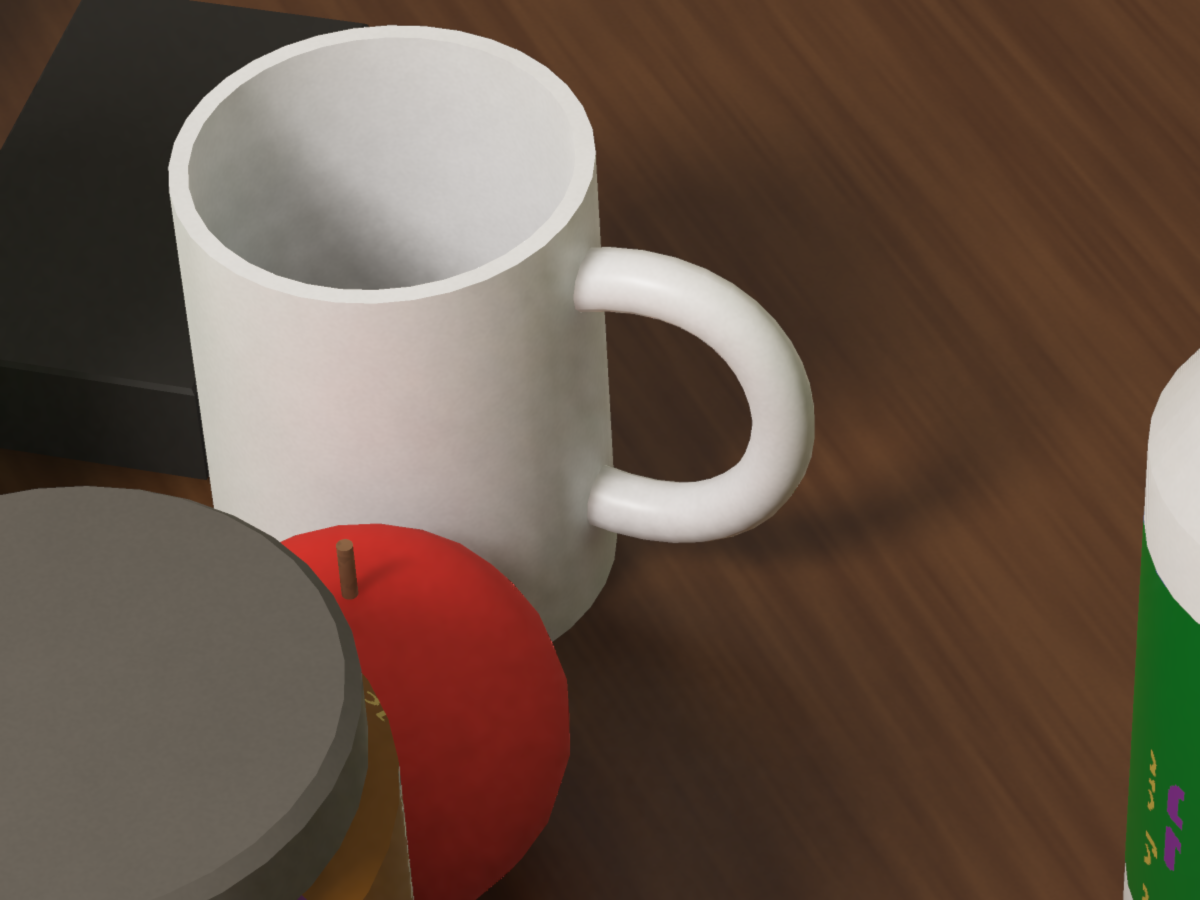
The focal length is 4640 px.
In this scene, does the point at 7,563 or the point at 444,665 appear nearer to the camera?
the point at 7,563

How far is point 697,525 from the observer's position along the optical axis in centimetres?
74.1

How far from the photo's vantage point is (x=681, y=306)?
0.709 meters

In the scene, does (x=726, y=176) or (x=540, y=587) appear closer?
(x=540, y=587)

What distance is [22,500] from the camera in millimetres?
613

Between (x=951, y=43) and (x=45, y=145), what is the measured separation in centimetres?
17.1

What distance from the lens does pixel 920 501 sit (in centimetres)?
77.6

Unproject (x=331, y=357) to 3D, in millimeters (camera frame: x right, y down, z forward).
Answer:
(-41, -14, 702)

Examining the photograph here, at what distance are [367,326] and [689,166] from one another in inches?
6.18

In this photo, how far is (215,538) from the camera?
607 mm

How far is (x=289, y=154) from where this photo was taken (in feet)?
2.454

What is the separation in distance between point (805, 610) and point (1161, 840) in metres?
0.105

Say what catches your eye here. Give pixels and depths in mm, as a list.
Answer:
- mug (459, 358): 704 mm

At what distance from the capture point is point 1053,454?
0.783 meters

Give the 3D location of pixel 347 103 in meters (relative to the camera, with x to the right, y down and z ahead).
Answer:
(-0.041, -0.056, 0.746)

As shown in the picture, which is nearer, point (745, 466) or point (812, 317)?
point (745, 466)

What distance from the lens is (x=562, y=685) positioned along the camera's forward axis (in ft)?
2.301
